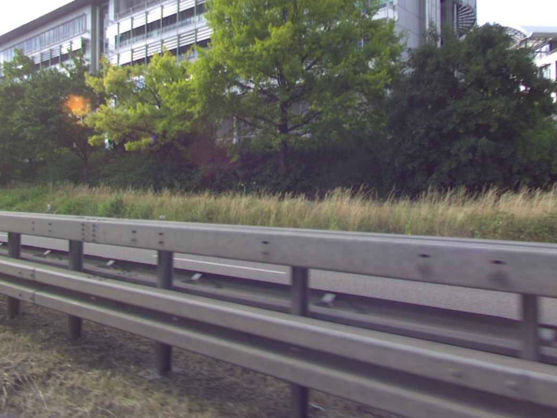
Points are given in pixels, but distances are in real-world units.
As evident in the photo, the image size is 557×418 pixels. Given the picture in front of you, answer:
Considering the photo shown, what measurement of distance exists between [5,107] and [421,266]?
45038 mm

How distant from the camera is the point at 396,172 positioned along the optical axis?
25888 mm

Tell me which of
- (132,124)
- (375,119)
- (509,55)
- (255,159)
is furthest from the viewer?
(132,124)

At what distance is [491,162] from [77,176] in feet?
108

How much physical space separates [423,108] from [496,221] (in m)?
9.39

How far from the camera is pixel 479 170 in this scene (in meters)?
21.9

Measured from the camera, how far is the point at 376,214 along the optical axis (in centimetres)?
1765

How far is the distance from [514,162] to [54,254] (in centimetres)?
1798

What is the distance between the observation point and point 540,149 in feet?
72.2

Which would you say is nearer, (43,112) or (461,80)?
(461,80)

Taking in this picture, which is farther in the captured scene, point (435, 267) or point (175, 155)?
point (175, 155)

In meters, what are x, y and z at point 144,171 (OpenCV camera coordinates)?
(-8.87, -2.39, 34.62)

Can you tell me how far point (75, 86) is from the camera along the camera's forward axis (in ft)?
127

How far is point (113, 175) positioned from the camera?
127 feet

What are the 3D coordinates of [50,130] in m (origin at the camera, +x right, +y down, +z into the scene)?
(-16.51, -5.58, 37.69)

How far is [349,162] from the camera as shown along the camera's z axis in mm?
27874

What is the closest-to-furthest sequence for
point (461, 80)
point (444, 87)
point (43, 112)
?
point (444, 87)
point (461, 80)
point (43, 112)

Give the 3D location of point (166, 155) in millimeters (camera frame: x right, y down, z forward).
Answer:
(-7478, -3469, 34976)

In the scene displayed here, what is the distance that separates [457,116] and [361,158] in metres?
6.20

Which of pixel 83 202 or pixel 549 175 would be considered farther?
pixel 83 202

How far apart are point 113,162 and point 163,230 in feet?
67.4

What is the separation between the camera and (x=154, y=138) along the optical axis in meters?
35.5

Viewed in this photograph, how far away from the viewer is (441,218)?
16315mm
